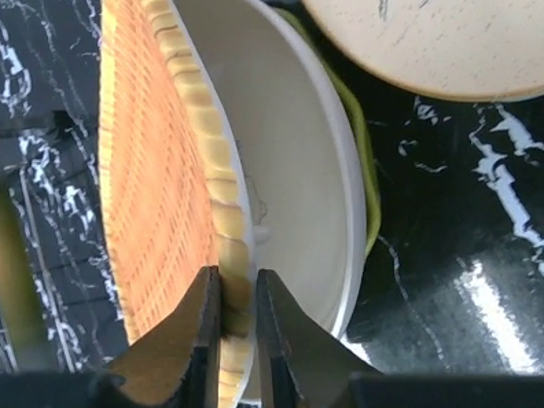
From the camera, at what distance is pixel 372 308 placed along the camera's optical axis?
0.872 feet

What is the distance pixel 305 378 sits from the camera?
76 millimetres

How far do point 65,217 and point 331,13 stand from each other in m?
0.314

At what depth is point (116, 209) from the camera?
30.6 cm

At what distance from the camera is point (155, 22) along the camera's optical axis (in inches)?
6.41

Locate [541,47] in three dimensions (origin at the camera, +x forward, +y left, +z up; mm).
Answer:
(174, -85, 49)

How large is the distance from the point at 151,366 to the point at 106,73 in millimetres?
219

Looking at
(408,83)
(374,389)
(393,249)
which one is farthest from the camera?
(393,249)

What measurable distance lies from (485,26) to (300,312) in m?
0.133

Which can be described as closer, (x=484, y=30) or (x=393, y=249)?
(x=484, y=30)

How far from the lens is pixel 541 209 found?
211mm

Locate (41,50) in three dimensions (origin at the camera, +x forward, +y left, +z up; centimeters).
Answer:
(42.5, 18.6, 12.4)

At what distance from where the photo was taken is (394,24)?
0.672 feet

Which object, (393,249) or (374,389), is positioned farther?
(393,249)

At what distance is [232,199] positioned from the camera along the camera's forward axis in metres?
0.135

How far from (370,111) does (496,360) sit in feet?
0.398

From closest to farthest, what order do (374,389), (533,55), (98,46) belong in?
(374,389)
(533,55)
(98,46)

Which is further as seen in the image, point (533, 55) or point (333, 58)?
point (333, 58)

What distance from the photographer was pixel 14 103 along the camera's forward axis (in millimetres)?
469

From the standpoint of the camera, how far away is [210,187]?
0.137 m

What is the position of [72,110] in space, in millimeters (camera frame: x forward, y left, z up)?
(410, 155, 72)

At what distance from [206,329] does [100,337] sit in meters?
0.372

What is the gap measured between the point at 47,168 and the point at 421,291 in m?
0.335
